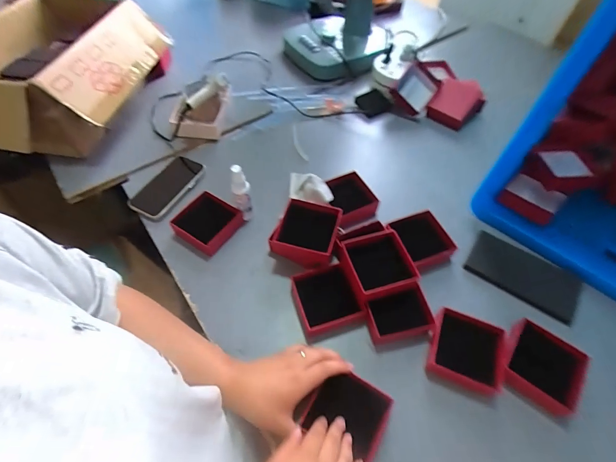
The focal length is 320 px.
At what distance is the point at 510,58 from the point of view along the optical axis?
1.02 m

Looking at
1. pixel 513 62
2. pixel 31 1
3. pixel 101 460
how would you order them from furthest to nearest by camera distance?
pixel 513 62, pixel 31 1, pixel 101 460

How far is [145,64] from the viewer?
72.5 centimetres

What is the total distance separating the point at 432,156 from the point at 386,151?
0.360 feet

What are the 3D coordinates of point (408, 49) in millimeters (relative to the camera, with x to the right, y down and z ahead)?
(267, -484, 864)

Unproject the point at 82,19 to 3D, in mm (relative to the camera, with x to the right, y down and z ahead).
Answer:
(-496, -464, 712)

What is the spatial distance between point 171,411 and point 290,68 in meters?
0.84

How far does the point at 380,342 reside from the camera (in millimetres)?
451

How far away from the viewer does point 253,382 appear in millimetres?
391

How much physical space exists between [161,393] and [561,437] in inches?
22.74

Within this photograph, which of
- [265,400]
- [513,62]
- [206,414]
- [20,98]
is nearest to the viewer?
[206,414]

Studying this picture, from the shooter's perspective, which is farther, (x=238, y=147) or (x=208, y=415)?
(x=238, y=147)

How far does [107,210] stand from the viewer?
892mm

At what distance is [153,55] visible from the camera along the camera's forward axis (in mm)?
724

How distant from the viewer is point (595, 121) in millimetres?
587

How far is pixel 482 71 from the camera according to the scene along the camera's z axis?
1055 millimetres

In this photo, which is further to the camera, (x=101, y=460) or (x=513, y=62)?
(x=513, y=62)

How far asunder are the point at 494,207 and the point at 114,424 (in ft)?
2.02

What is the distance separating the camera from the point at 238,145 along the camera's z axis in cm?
72.5

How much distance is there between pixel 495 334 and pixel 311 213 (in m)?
0.32

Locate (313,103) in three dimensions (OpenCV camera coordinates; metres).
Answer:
(0.013, -0.310, 0.789)

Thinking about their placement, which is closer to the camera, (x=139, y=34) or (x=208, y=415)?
(x=208, y=415)

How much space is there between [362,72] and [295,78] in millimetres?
185
